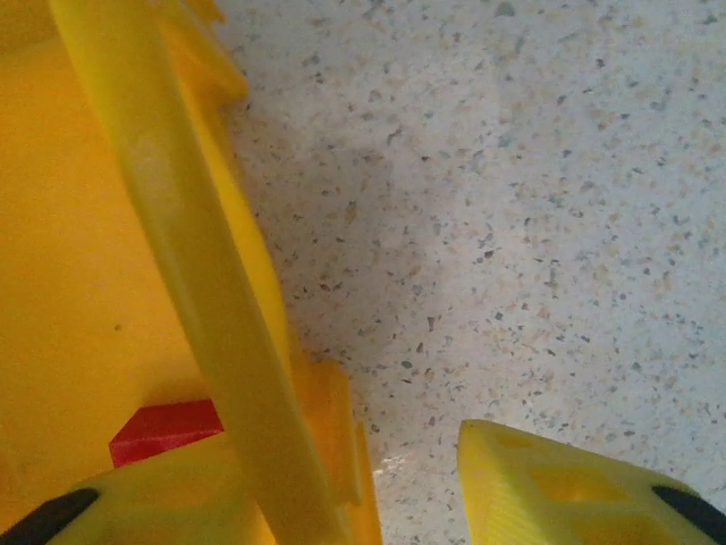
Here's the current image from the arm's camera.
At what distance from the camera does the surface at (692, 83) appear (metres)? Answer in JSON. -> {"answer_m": 0.130}
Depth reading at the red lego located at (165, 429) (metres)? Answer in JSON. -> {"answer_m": 0.126}
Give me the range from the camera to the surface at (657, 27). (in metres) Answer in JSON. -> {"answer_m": 0.127}
